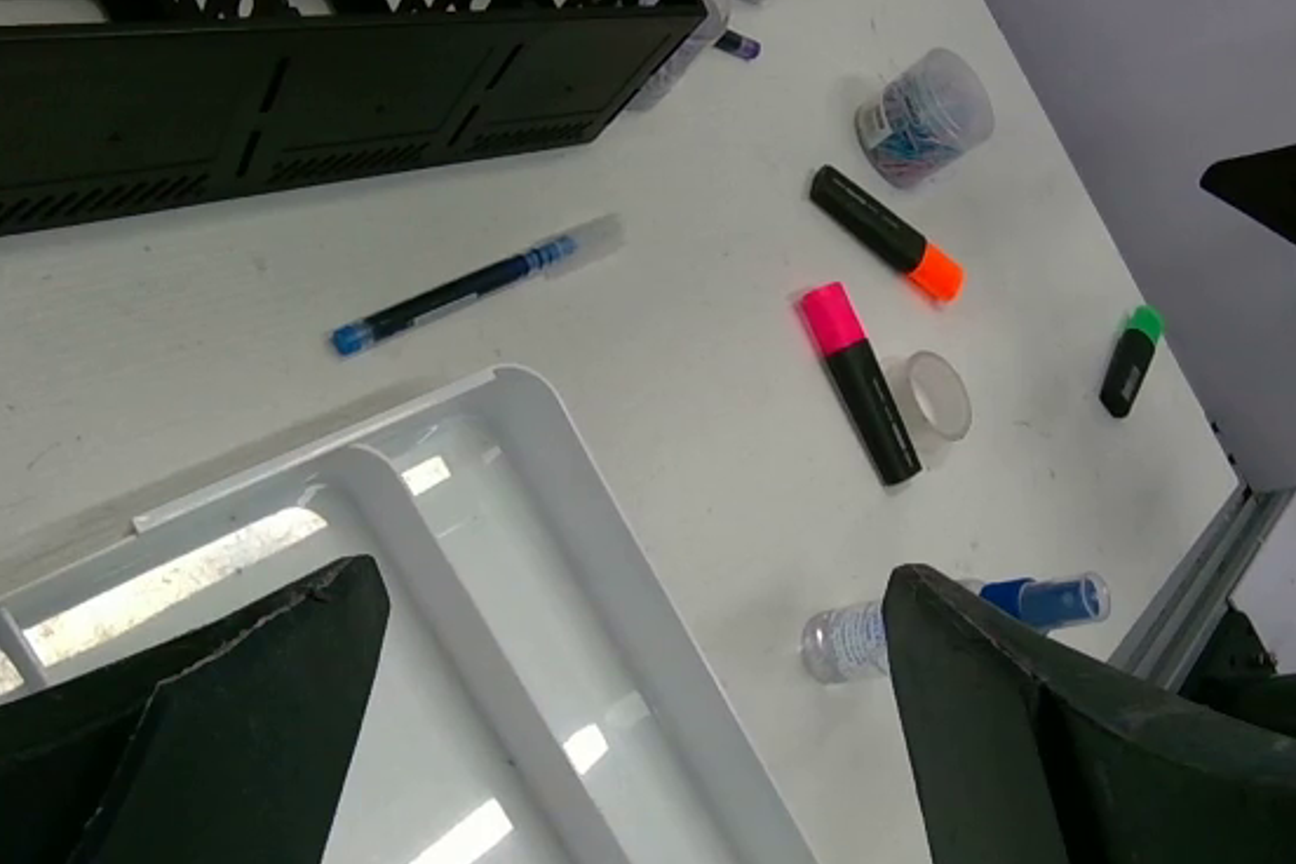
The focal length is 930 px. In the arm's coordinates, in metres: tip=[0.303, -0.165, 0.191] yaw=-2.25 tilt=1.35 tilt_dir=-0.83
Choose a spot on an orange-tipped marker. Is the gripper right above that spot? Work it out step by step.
Orange-tipped marker: at (898, 245)
Going straight down, the gripper lands at: (326, 719)
Offset right in the picture ~ 0.259 m
Offset up in the picture ~ 0.277 m
Picture right, in the arm's axes = (cos(yaw), sin(yaw)) = (cos(-2.25), sin(-2.25)) = (-0.628, -0.778)
Picture up, in the arm's axes = (-sin(yaw), cos(yaw)) = (0.778, -0.628)
Move = offset right * picture right + offset up * picture up = 0.259 * (-0.628, -0.778) + 0.277 * (0.778, -0.628) = (0.053, -0.375) m
Target = tip + move = (0.303, -0.165) + (0.053, -0.375) = (0.356, -0.540) m
Distance to move = sqrt(0.053**2 + (-0.375)**2) = 0.379 m
Lined up (within 0.02 m)? 0.379 >= 0.02, so no
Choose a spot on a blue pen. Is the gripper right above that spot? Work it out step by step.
Blue pen: at (583, 245)
Going straight down, the gripper lands at: (326, 719)
Offset right in the picture ~ 0.075 m
Offset up in the picture ~ 0.207 m
Picture right, in the arm's axes = (cos(yaw), sin(yaw)) = (cos(-2.25), sin(-2.25)) = (-0.628, -0.778)
Picture up, in the arm's axes = (-sin(yaw), cos(yaw)) = (0.778, -0.628)
Move = offset right * picture right + offset up * picture up = 0.075 * (-0.628, -0.778) + 0.207 * (0.778, -0.628) = (0.114, -0.188) m
Target = tip + move = (0.303, -0.165) + (0.114, -0.188) = (0.417, -0.353) m
Distance to move = sqrt(0.114**2 + (-0.188)**2) = 0.220 m
Lined up (within 0.02 m)? 0.220 >= 0.02, so no
